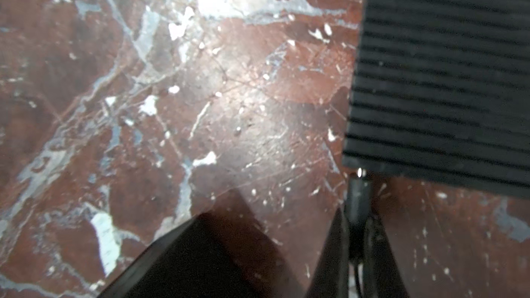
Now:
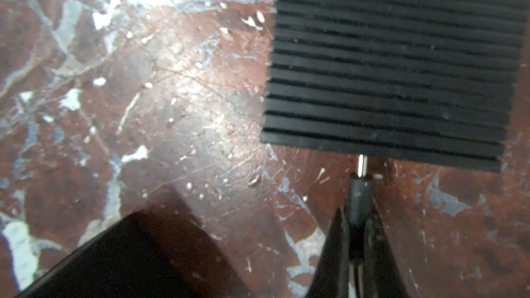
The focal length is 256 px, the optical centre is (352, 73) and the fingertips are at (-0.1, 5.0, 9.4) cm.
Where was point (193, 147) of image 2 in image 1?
[259, 155]
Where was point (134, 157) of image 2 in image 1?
[204, 162]
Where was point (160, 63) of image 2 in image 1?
[229, 74]
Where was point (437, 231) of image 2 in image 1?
[502, 256]
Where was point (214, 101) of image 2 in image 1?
[280, 112]
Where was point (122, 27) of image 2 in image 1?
[195, 38]
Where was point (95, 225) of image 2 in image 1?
[169, 222]
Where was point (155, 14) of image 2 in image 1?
[226, 25]
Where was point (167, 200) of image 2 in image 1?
[233, 204]
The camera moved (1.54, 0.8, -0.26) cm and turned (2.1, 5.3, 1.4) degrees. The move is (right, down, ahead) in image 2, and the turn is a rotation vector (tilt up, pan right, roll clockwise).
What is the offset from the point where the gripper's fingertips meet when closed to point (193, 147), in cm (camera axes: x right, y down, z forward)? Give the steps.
Match in image 1: (259, 155)
Lens distortion: small
With the camera's turn undone = (259, 155) rotated by (-2.1, -5.3, -1.4) degrees = (232, 172)
Shift in x = 232 - 193 = 39 px
Pixels from centre = 232 - 352 = -120 px
Depth = (focal length * move right - pixels from centre * move ahead) / shift = (256 * 1.54 - (-120) * (-0.26)) / 39 = (394.24 - 31.2) / 39 = 363.04 / 39 = 9.3 cm
Right of the camera: about -5.8 cm
Down from the camera: about 2.5 cm
Offset = (right, down, depth) - fingertips = (-5.8, 2.5, 9.3) - (-0.1, 5.0, 9.4) = (-5.7, -2.5, -0.1) cm
Would the fingertips close on that exact spot? no
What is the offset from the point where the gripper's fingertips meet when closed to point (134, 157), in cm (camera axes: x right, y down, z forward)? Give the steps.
Match in image 1: (204, 162)
Lens distortion: small
With the camera's turn undone = (204, 162) rotated by (-2.1, -5.3, -1.4) degrees = (171, 183)
Shift in x = 171 - 134 = 37 px
Pixels from centre = 171 - 352 = -181 px
Depth = (focal length * move right - pixels from centre * move ahead) / shift = (256 * 1.54 - (-181) * (-0.26)) / 37 = (394.24 - 47.06) / 37 = 347.18 / 37 = 9.4 cm
Right of the camera: about -8.0 cm
Down from the camera: about 2.9 cm
Offset = (right, down, depth) - fingertips = (-8.0, 2.9, 9.4) - (-0.1, 5.0, 9.4) = (-7.9, -2.1, 0.0) cm
Would the fingertips close on that exact spot? no
